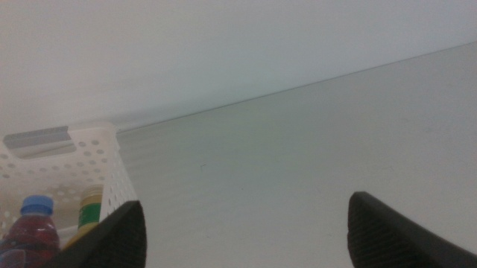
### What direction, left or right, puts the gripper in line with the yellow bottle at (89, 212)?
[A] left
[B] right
[A]

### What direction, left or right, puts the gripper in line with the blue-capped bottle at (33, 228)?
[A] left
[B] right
[A]

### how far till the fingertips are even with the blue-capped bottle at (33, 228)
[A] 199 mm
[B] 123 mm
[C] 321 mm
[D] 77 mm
[A]

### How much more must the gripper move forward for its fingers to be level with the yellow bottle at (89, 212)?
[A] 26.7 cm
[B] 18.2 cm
[A]

